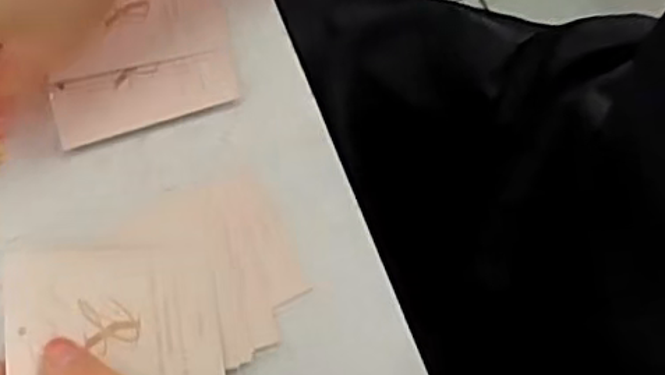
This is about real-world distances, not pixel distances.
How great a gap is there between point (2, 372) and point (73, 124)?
0.109m

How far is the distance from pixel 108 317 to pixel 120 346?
12 mm

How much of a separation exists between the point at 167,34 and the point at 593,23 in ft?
1.132

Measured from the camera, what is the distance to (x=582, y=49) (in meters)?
0.547

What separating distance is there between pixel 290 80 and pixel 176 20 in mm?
58

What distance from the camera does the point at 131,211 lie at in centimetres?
32.0

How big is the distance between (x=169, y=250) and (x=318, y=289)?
0.062m

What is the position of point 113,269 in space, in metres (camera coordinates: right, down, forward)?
(-0.084, 0.032, 0.301)

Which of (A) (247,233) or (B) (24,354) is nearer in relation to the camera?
(B) (24,354)

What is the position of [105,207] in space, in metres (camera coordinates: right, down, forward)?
(-0.093, 0.008, 0.320)

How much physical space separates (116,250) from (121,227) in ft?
0.047

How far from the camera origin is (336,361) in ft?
1.040

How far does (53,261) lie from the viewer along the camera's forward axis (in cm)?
29.3

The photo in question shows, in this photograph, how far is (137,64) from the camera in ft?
1.120

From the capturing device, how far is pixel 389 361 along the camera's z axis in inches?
12.60

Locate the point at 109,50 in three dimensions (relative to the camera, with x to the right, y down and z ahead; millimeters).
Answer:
(-98, -60, 341)

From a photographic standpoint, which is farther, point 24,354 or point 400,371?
point 400,371

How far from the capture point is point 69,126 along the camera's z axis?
0.328 meters

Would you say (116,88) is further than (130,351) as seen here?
Yes

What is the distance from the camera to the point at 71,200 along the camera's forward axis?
0.320m

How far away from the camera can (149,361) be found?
292mm
